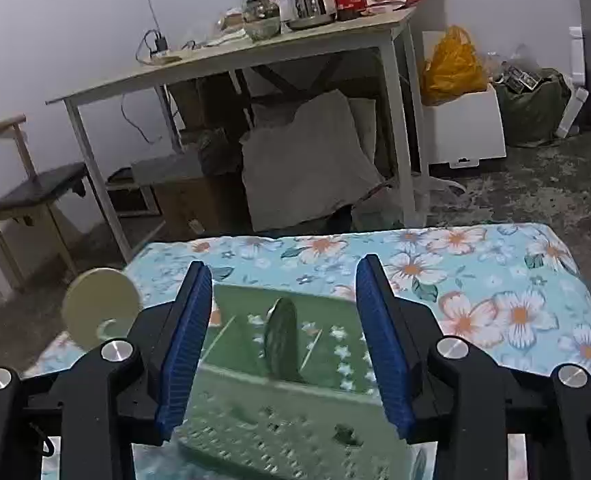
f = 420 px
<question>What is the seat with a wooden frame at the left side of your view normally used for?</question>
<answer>It is normally used for sitting on.</answer>
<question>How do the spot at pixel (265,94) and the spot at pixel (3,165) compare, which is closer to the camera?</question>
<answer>The spot at pixel (3,165)</answer>
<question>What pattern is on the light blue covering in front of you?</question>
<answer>It has a floral pattern of pink, orange and white flowers with green leaves.</answer>
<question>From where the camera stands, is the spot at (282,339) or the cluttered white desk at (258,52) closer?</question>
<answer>The spot at (282,339)</answer>
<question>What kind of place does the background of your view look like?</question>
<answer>It looks like a cluttered indoor room with a bare, rough floor.</answer>
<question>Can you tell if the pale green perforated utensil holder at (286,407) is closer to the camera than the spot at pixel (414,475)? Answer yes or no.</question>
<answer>Yes</answer>
